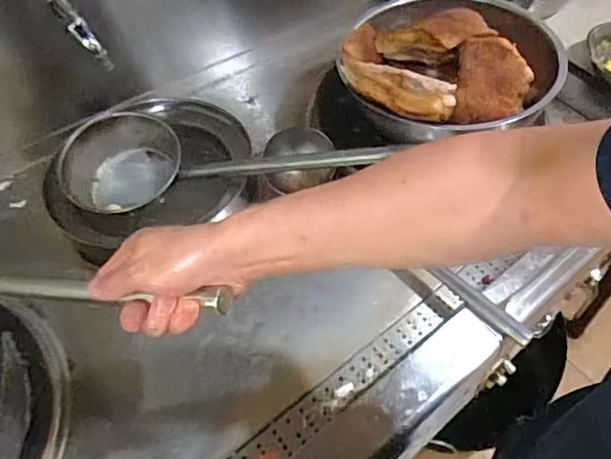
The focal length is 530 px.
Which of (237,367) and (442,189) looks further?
(237,367)

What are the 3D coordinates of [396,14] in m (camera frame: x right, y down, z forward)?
(0.187, -0.440, 1.048)

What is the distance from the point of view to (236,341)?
0.783m

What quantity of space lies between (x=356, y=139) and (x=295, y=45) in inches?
15.67

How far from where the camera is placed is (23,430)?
26.62 inches

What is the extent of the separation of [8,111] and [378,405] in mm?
794

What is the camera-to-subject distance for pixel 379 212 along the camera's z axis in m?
0.392

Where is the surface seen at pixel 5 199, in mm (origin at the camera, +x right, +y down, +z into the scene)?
(-475, -54, 972)

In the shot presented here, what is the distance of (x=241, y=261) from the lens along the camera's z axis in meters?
0.426

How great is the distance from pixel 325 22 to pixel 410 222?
1002 mm

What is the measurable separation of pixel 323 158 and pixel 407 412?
0.373 meters

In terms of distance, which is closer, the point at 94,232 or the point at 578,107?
the point at 94,232

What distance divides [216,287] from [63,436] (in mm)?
393

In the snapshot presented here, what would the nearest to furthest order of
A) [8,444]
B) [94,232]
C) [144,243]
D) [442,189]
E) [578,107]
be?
[442,189]
[144,243]
[8,444]
[94,232]
[578,107]

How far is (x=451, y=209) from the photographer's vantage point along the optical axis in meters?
0.373

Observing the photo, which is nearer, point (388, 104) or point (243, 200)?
point (388, 104)

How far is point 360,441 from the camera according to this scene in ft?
2.132

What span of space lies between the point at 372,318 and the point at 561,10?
957 mm

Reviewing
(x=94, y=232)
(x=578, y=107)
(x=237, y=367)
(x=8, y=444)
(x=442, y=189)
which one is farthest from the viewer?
(x=578, y=107)

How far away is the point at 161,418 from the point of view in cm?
72.5

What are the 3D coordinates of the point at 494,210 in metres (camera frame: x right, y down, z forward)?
(0.135, -0.013, 0.363)

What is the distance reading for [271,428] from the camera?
0.707 m

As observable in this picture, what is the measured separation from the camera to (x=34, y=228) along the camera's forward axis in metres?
0.924
